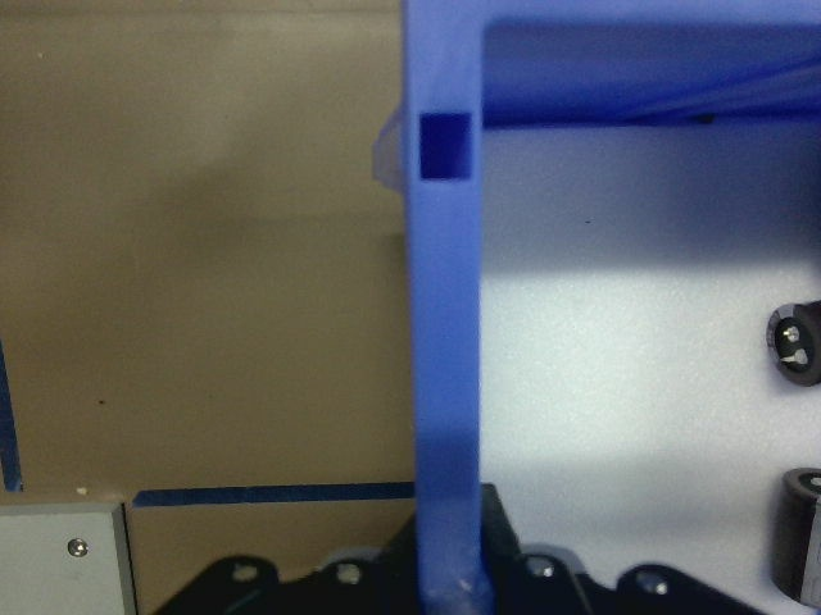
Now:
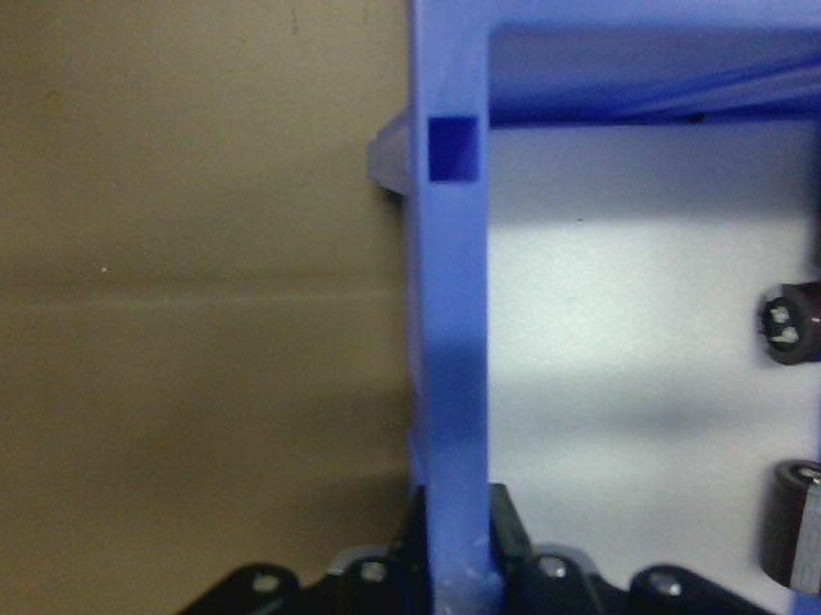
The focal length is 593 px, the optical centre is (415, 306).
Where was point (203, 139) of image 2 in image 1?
out of view
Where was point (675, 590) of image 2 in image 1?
on the gripper
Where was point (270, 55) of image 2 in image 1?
out of view
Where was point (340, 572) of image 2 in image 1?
on the gripper
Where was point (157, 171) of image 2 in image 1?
out of view
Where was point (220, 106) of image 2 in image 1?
out of view
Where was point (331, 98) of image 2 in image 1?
out of view
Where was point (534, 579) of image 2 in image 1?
on the gripper
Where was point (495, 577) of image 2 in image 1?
on the gripper
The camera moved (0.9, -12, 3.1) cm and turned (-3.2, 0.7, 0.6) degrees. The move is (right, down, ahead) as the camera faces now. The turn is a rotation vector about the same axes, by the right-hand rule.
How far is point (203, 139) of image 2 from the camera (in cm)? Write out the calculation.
Match in image 1: out of view, so can't triangulate
Estimated depth ≈ 20.8 cm
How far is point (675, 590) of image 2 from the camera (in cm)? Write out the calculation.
Match in image 1: it moves with the camera, so can't triangulate
Estimated depth ≈ 10.5 cm
